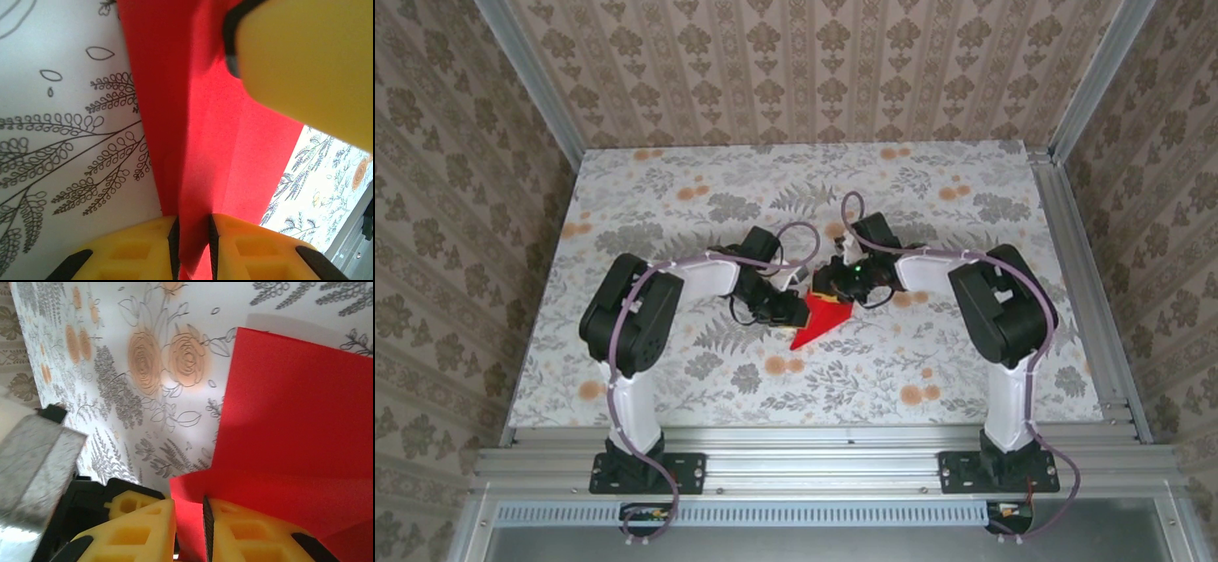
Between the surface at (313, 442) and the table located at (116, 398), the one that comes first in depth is the surface at (313, 442).
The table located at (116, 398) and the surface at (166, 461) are 0.074m apart.
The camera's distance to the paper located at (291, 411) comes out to 0.069m.
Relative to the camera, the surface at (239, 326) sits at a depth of 0.083m.
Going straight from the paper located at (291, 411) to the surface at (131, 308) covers 0.116m.
